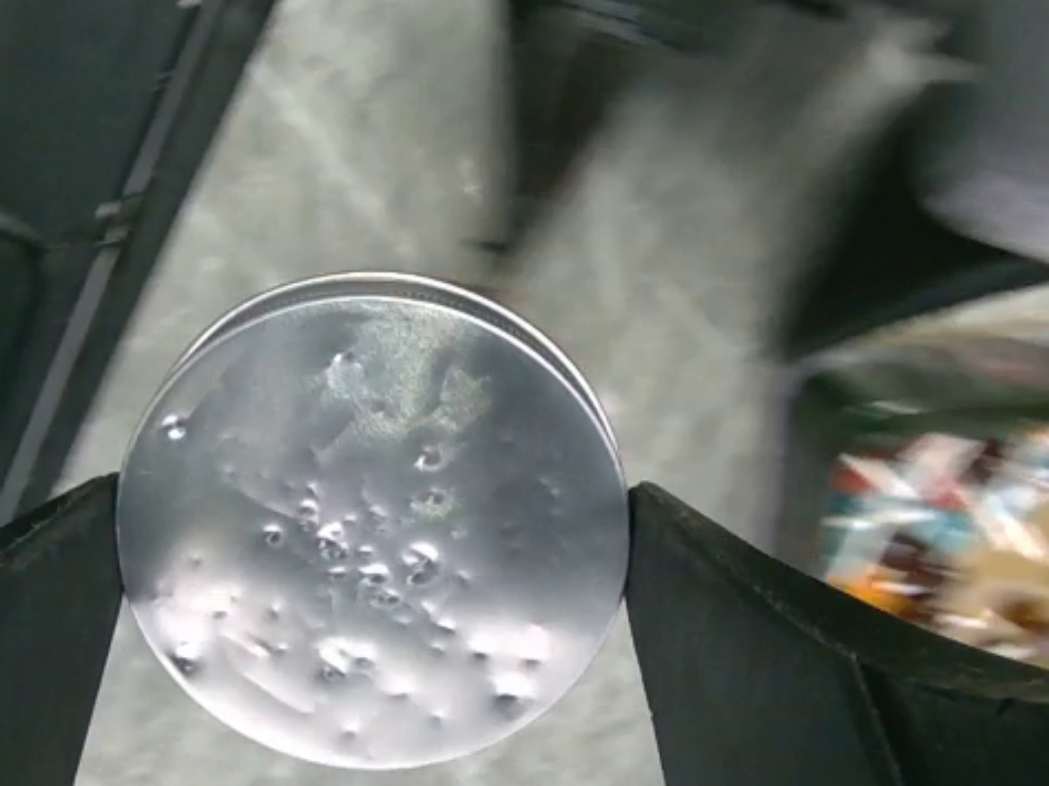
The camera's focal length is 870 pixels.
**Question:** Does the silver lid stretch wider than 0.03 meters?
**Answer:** Yep.

